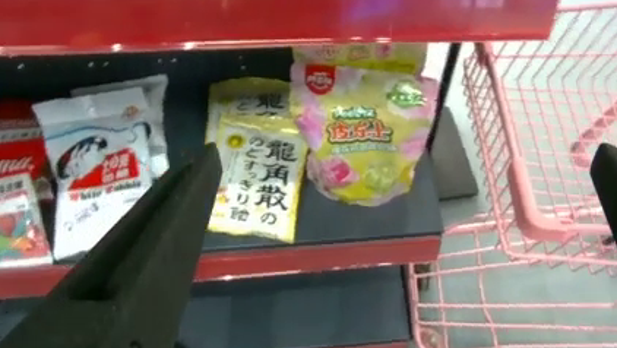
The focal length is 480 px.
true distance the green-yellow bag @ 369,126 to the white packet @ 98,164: 36.8 cm.
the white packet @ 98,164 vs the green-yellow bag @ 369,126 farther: The white packet.
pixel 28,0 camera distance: 29.3 cm.
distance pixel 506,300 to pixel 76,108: 95.3 cm.
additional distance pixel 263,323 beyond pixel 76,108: 29.2 cm.
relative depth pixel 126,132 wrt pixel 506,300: -38.3 cm.
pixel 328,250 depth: 65.5 cm.
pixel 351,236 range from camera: 65.5 cm.
